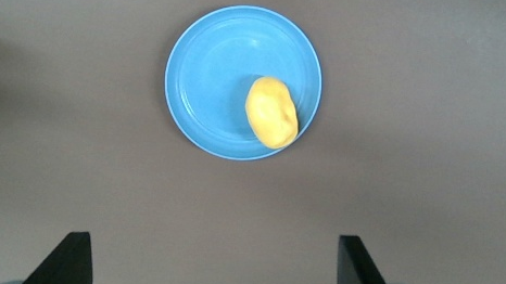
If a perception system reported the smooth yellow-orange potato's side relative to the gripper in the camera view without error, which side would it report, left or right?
Right.
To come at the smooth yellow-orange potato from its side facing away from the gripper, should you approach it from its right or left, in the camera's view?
Right.
